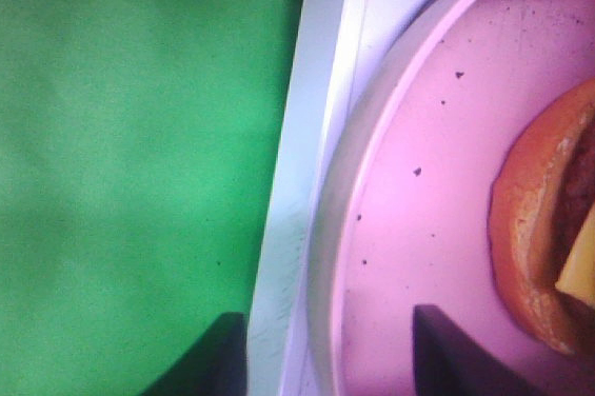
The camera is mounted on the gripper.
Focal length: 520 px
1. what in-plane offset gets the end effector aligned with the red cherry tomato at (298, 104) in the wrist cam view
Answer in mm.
Not visible
